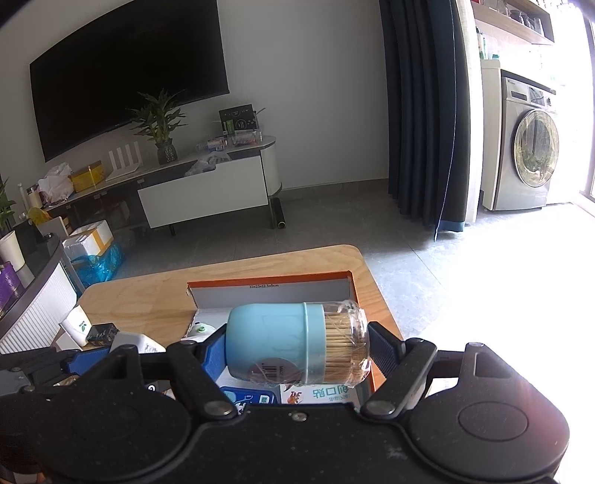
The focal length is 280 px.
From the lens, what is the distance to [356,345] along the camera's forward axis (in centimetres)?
11.0

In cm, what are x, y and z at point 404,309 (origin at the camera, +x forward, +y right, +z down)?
(84.8, 34.0, 15.5)

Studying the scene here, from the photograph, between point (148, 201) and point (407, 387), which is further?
point (148, 201)

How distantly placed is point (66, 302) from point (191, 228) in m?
0.98

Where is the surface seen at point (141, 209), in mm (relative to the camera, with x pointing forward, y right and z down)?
(1462, -946, -311)

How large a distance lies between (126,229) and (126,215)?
9.1 centimetres

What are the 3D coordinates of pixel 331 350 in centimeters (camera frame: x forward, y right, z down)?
(10.8, 1.3, 3.6)

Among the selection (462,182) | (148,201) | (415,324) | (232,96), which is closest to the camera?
(415,324)

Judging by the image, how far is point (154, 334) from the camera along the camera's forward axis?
1.162 feet

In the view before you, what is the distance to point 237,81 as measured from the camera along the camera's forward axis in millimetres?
1248

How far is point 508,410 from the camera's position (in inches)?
1.79

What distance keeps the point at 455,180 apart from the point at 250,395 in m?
1.14

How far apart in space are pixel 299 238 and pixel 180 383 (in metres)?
1.24

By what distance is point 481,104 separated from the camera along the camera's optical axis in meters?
0.89

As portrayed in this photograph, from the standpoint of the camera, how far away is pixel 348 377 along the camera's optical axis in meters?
0.11

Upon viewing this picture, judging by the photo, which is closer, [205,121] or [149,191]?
[149,191]

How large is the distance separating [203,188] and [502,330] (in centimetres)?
128.1

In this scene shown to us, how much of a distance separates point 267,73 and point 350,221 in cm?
92.7

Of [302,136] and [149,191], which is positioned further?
[302,136]

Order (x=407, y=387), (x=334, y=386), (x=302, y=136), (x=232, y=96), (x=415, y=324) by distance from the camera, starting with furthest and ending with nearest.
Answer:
(x=302, y=136)
(x=232, y=96)
(x=415, y=324)
(x=334, y=386)
(x=407, y=387)

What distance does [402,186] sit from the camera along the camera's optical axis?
4.271 ft

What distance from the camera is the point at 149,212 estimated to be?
1.15m

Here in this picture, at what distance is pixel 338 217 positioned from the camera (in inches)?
56.28
